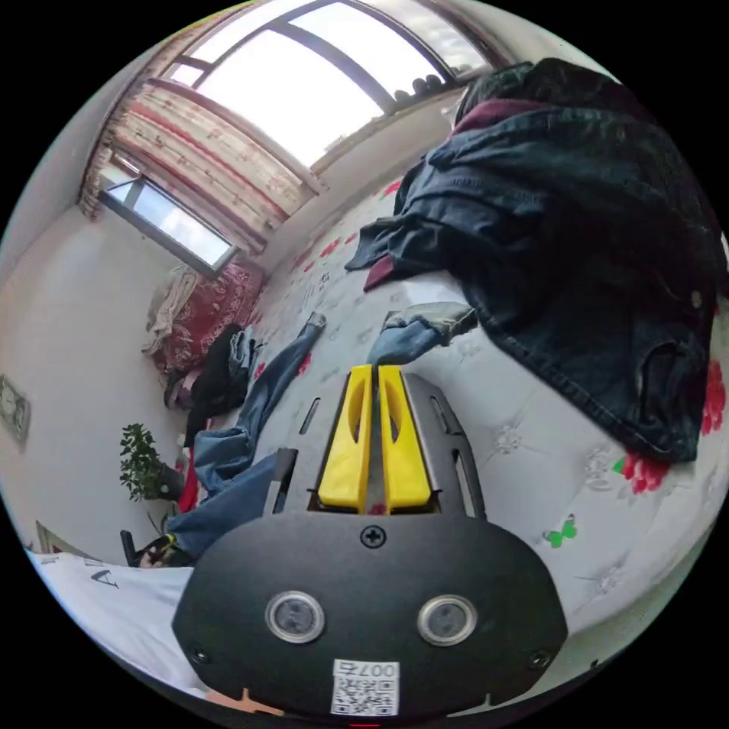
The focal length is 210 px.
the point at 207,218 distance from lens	110.0 cm
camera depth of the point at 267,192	107.0 cm
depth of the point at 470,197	22.9 cm
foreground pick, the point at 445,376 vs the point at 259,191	the point at 445,376
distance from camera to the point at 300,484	6.2 cm
